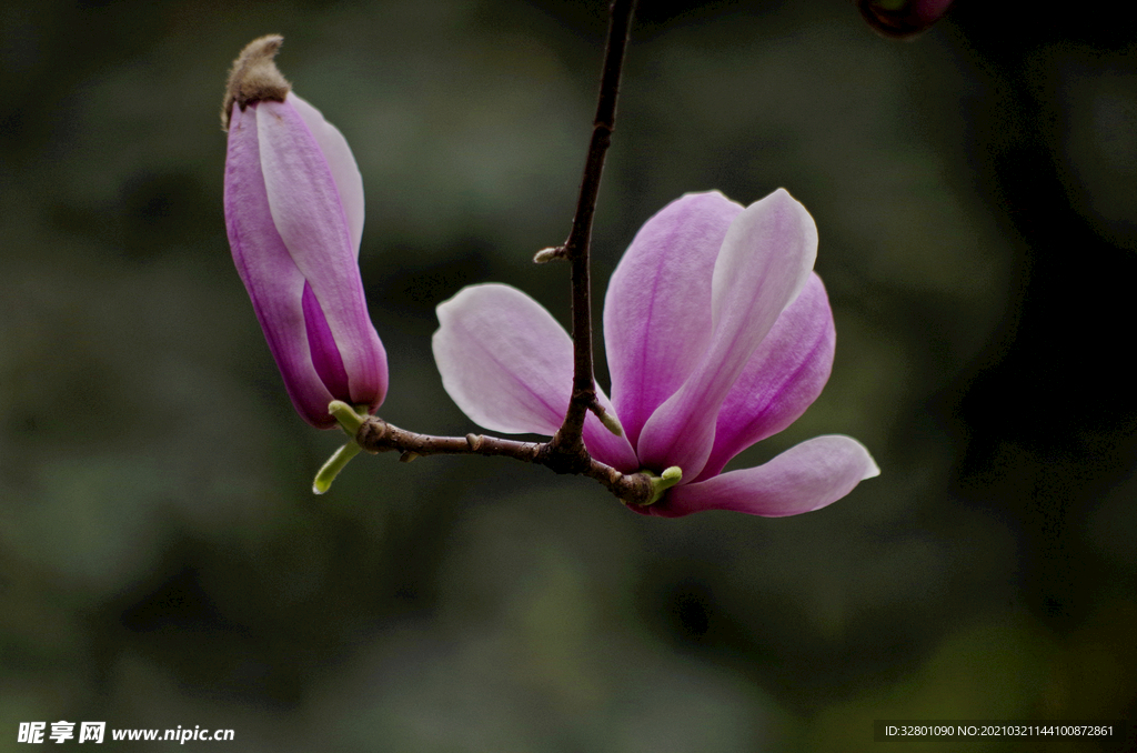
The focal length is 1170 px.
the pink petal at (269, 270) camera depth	24 cm.
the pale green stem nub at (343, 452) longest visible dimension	2 cm.
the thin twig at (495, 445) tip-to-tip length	6 cm.
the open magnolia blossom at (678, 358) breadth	9 cm.
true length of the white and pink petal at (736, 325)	6 cm.
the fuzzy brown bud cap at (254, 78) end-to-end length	2 cm.
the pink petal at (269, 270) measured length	7 cm.
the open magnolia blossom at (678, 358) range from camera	25 cm.
